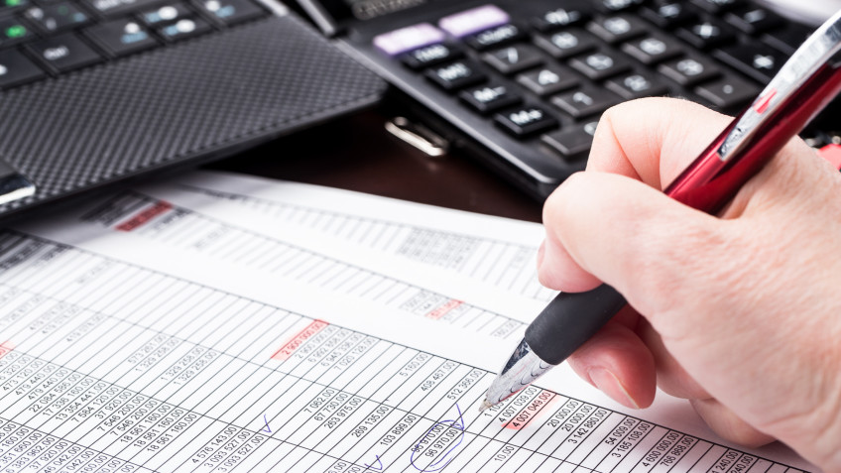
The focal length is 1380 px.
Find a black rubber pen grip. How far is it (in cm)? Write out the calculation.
Pixel: (571, 321)
Opposite edges: (532, 349), (616, 292)
Size in the image = √((616 - 532)² + (349 - 292)²) = 102 px
Physical size ≈ 2.2 cm
Depth = focal length · physical size / size in the image = 1380 · 2.2 / 102 = 29.8 cm
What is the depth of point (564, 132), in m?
0.389
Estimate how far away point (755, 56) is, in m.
0.426
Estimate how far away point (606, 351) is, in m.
0.313
